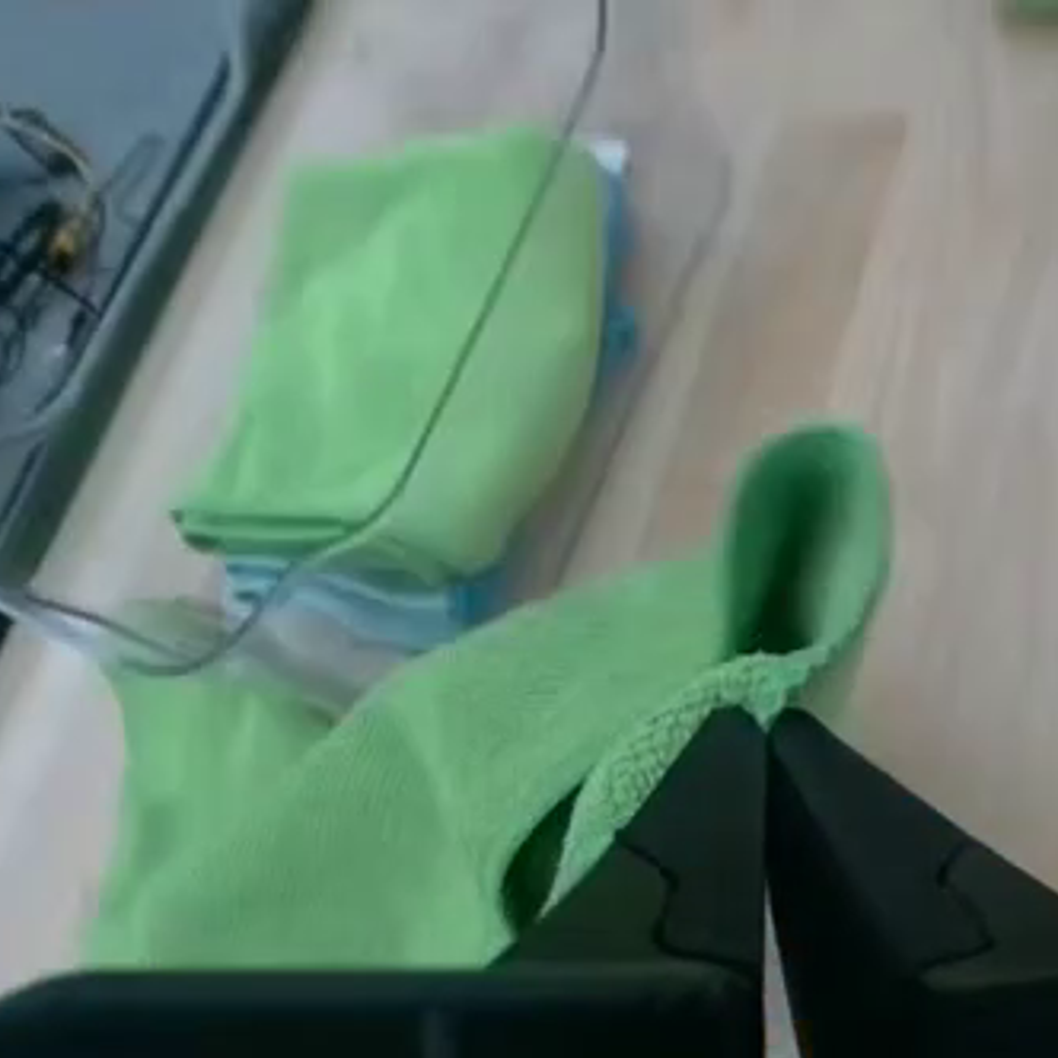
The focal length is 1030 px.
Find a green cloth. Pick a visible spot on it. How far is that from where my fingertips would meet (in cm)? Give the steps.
Where the fingertips would meet: pixel (763, 763), depth ≈ 11.0 cm
Green cloth: pixel (409, 218), depth ≈ 34.0 cm
Ahead = object depth − fingertip depth = 34.0 − 11.0 = 23.0 cm
Right of the fingertips ≈ -9.6 cm
Down from the fingertips ≈ -14.0 cm
Distance = √(ahead² + right² + down²) = √(23.0² + (-9.6)² + (-14.0)²) = 28.6 cm
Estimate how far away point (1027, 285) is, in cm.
29.4
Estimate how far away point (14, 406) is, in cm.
220.9
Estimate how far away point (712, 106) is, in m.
0.38
